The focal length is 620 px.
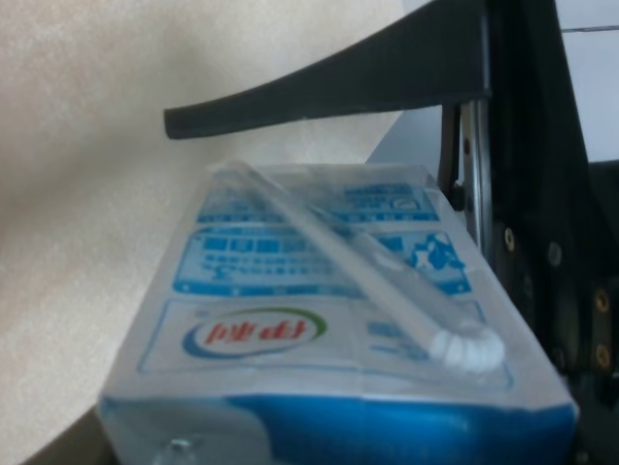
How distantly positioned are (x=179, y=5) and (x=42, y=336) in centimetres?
20.0

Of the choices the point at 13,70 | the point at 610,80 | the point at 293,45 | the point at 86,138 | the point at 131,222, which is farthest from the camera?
the point at 610,80

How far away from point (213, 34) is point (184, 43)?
27mm

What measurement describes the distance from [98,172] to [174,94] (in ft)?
0.236

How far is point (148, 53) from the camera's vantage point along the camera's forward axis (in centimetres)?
34.8

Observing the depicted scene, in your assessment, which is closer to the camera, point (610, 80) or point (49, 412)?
point (49, 412)

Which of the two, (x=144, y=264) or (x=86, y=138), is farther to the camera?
(x=144, y=264)

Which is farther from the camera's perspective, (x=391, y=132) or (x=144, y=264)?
(x=391, y=132)

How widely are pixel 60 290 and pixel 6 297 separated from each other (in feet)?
0.093

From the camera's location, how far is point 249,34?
423mm

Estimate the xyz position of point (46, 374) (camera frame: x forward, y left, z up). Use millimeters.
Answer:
(314, 131, -71)

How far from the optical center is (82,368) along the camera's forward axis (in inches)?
13.07

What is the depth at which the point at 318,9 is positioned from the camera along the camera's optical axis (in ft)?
1.624

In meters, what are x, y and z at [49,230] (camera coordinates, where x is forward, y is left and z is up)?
(0.305, 0.126, 0.001)

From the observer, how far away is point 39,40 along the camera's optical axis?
291 millimetres

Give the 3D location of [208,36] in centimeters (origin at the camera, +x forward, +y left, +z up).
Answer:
(38.9, 6.3, 12.1)

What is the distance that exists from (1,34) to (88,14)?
0.050 metres

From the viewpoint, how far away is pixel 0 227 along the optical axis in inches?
11.18

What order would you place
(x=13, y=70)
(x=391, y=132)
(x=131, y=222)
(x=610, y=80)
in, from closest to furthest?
1. (x=13, y=70)
2. (x=131, y=222)
3. (x=610, y=80)
4. (x=391, y=132)

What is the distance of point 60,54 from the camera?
0.301 metres

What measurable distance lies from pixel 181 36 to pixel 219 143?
0.071 meters

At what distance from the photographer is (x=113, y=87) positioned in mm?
329

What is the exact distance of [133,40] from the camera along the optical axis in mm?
338
